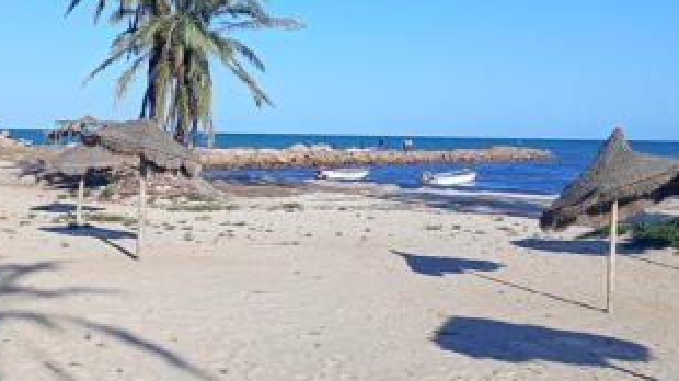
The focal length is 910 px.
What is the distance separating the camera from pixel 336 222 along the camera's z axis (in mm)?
23319

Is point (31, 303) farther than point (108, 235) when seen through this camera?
No

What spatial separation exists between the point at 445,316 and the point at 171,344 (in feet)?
12.7

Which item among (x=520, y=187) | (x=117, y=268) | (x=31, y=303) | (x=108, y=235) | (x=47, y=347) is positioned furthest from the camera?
(x=520, y=187)

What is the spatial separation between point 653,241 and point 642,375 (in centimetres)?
1043

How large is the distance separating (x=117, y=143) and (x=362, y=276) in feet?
15.4

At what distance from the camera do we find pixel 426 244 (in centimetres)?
1944

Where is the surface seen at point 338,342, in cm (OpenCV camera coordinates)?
(-3, 165, 1007)

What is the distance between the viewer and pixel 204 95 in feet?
97.0

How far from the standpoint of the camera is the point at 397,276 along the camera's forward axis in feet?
49.0

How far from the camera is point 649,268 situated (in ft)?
55.8

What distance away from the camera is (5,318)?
10139 millimetres

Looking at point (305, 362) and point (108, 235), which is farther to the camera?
point (108, 235)

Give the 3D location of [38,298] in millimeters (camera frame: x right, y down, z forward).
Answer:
(-3833, 1389, 11329)

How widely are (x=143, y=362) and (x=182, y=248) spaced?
8.52 metres

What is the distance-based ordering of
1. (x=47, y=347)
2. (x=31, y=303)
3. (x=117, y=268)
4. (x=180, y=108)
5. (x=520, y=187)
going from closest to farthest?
(x=47, y=347), (x=31, y=303), (x=117, y=268), (x=180, y=108), (x=520, y=187)

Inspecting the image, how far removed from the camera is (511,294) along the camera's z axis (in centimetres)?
1376

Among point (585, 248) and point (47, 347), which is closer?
point (47, 347)

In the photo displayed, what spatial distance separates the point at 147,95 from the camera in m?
29.4

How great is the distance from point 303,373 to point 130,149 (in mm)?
7689

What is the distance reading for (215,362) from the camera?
8.94m

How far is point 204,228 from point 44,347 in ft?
38.5

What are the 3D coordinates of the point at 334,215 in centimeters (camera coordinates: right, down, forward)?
(-17, 68, 2505)
